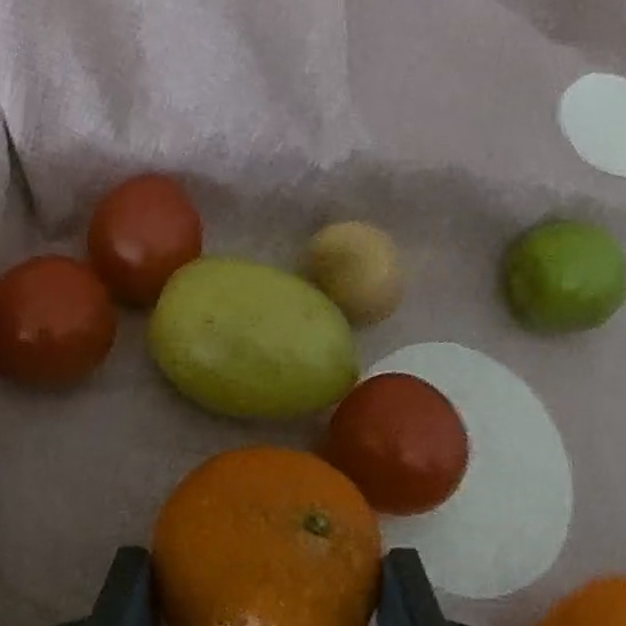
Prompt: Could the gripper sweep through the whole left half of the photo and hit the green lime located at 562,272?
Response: no

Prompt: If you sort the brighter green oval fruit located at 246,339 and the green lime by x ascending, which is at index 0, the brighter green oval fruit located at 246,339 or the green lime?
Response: the brighter green oval fruit

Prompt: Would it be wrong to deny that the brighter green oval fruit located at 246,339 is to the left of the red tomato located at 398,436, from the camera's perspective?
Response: yes

